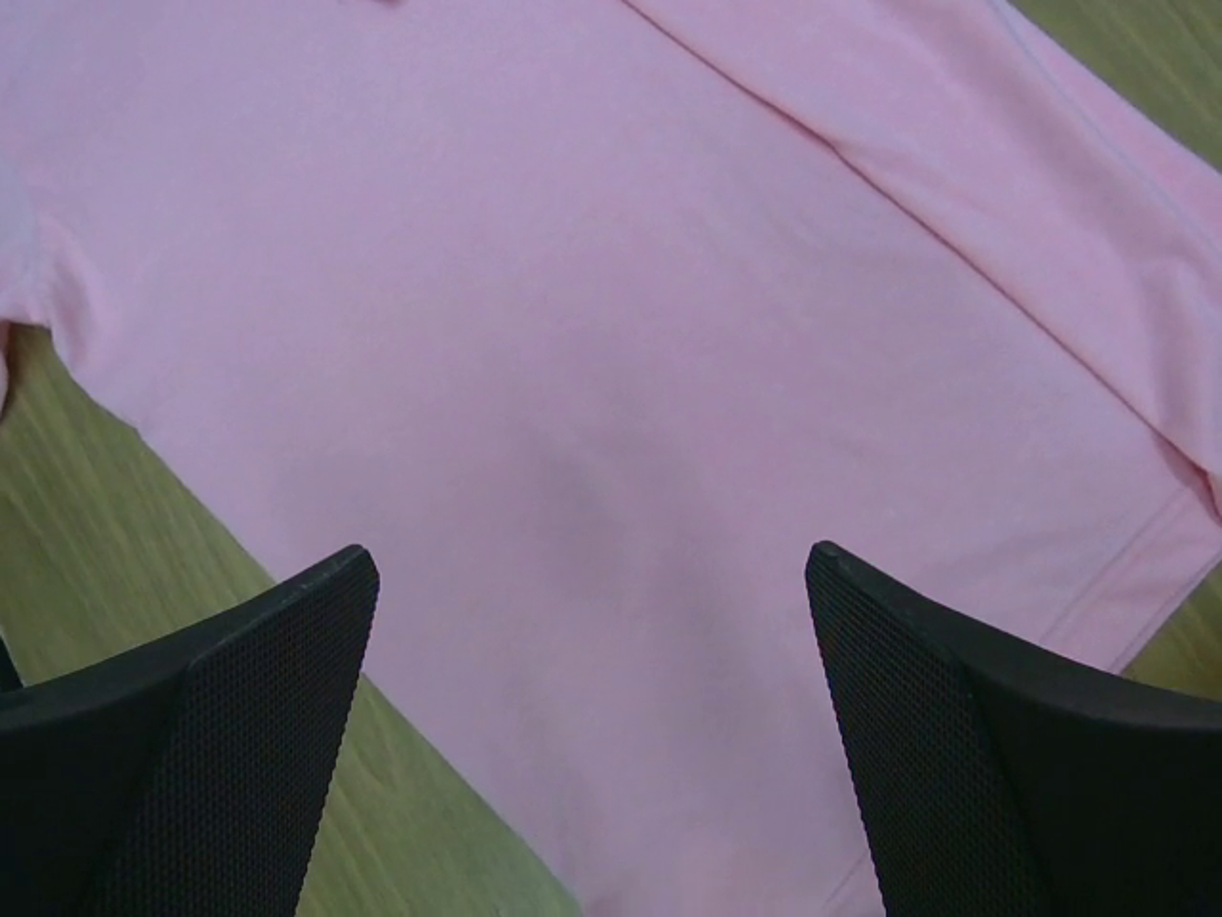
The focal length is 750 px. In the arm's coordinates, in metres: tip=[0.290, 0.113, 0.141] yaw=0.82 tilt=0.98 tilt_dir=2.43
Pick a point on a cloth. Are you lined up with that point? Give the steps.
Cloth: pixel (583, 306)
Where the gripper would land, going straight down: (623, 554)
Offset right in the image ≈ -0.013 m
Offset up in the image ≈ 0.093 m
Image right, in the arm's axes = (cos(yaw), sin(yaw)) = (cos(0.82), sin(0.82)) = (0.682, 0.731)
Image up, in the arm's axes = (-sin(yaw), cos(yaw)) = (-0.731, 0.682)
Move = offset right · image right + offset up · image up = -0.013 · (0.682, 0.731) + 0.093 · (-0.731, 0.682) = (-0.077, 0.054) m
New position = tip + move = (0.290, 0.113) + (-0.077, 0.054) = (0.213, 0.167) m
Distance to move = √((-0.077)² + 0.054²) = 0.094 m
Lined up (within 0.02 m)? 0.094 ≥ 0.02, so no
